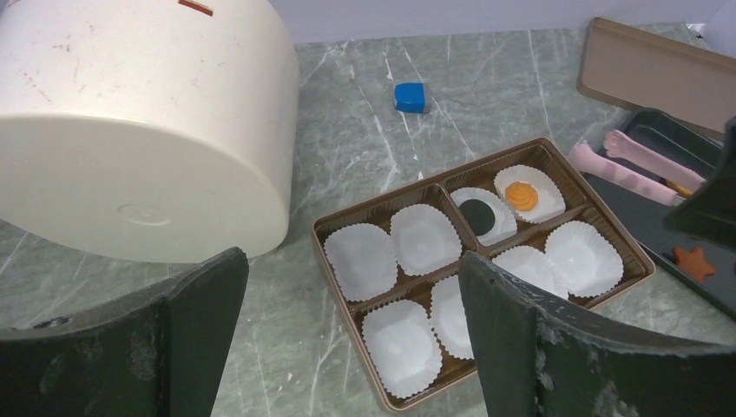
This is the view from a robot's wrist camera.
Q1. With 12 o'clock as straight ahead, which is closer to the direction of the orange round cookie seen at [522, 195] for a viewer in front of the camera looking back at it: 9 o'clock or 3 o'clock?
A1. 9 o'clock.

Q2. Viewing this image upside down (turned, not mirrored), which side of the brown star is the orange round cookie seen at [522, 195] on, left or right?
A2. Right.

Q3. If the brown star were pushed directly away from the centre of the photo, which way would it move in the image, left or right?
A3. Right.

Q4. If the gripper ignored the item closer to the image's top edge, which of the brown star or the orange round cookie seen at [522, 195] would it pick?
A4. The brown star.

Q5. If a horizontal line sweeps down the photo from its top edge, which would it touch first, the brown star or the orange round cookie seen at [522, 195]?
A5. The orange round cookie.

